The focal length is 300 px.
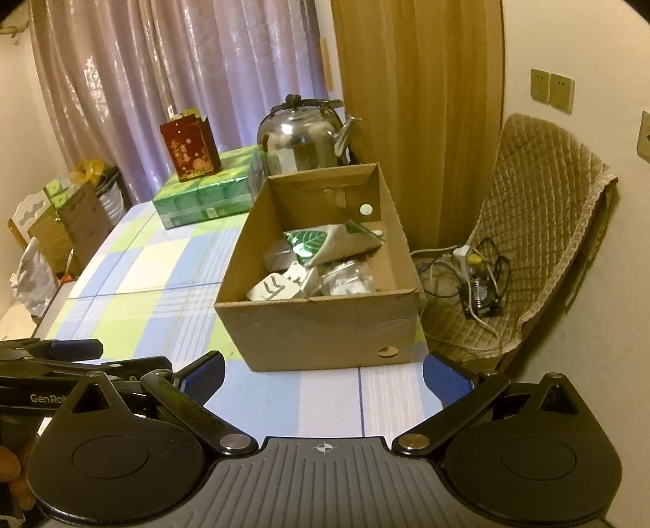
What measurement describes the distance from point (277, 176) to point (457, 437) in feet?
1.80

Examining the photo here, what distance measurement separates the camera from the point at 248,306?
30.0 centimetres

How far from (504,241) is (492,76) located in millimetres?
509

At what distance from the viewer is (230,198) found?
680 mm

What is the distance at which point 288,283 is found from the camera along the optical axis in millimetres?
389

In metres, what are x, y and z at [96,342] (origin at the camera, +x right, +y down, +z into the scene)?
(-0.191, 0.053, 0.199)

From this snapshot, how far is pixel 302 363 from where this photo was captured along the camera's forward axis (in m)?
0.37

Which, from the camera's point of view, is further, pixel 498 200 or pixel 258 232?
pixel 498 200

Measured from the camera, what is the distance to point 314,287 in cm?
43.2

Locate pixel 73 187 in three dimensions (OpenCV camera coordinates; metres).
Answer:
(-1.337, -0.497, 1.156)

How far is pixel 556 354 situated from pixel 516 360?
0.759 feet

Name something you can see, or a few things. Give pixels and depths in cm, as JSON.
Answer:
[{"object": "quilted chair", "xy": [540, 243], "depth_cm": 59.2}]

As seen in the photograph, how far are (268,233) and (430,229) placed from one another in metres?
0.69

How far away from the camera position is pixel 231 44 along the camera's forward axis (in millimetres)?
1180

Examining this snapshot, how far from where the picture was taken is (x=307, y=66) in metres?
1.28

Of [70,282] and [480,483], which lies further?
[70,282]

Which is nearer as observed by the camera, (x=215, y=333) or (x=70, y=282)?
(x=215, y=333)

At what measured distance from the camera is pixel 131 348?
0.44m
